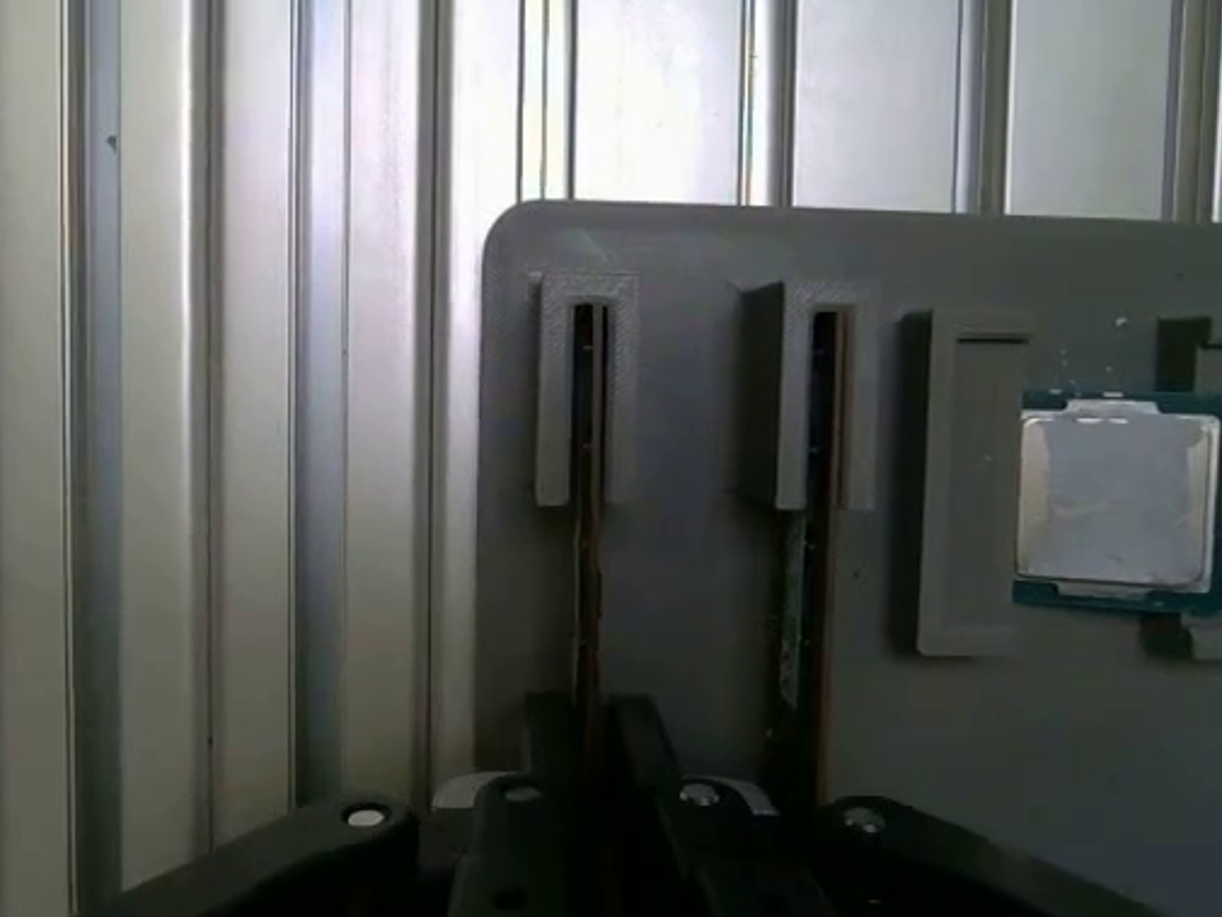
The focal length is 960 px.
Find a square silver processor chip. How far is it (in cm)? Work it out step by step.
Location: (1123, 521)
Edges: (1120, 606), (1128, 399)
Apparent span = √((1128 − 1120)² + (606 − 399)²) = 207 px
True span ≈ 3.5 cm
Distance from the camera = focal length × true span ÷ apparent span = 960 × 3.5 ÷ 207 = 16.2 cm
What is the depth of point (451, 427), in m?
0.169
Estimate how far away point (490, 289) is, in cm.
16.4
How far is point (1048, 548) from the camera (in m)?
0.161
